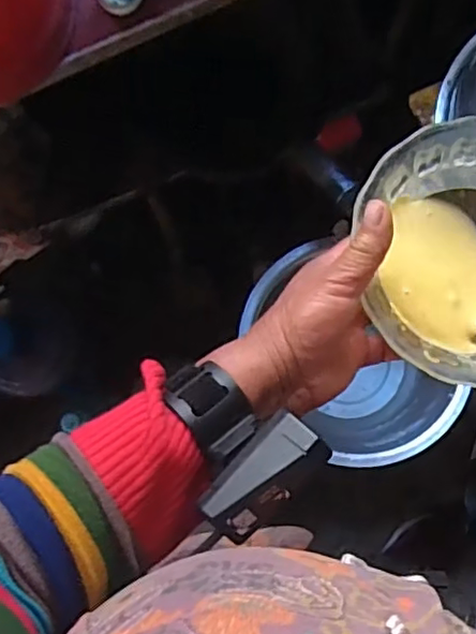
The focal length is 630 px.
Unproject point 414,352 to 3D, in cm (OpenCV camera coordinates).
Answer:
(10.5, 2.1, 37.3)

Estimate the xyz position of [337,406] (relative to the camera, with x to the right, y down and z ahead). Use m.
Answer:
(0.139, 0.126, 0.879)

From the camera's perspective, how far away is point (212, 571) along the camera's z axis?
0.869 ft

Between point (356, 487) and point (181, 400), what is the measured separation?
917 mm

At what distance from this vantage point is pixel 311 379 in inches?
14.43

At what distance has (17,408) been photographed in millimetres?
1255

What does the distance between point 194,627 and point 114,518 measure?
0.128 m

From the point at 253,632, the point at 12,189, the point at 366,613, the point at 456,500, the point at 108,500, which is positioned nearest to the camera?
the point at 253,632

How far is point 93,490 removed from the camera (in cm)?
30.8

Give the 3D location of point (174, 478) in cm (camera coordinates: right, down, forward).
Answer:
(-3.3, 8.4, 32.6)

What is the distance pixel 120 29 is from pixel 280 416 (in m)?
0.419

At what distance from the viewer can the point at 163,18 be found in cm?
59.1

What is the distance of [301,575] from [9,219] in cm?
76.0

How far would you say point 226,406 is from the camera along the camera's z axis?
13.37 inches

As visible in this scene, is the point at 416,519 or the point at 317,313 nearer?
the point at 317,313

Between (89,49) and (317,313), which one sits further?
(89,49)

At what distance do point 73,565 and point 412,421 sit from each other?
23.56 inches

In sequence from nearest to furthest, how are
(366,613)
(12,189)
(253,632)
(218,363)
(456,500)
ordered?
(253,632), (366,613), (218,363), (12,189), (456,500)

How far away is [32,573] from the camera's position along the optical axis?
0.292 meters

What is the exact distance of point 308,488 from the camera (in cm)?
116.4

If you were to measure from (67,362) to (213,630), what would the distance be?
843mm

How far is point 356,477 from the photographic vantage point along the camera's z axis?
1176mm

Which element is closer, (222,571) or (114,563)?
(222,571)
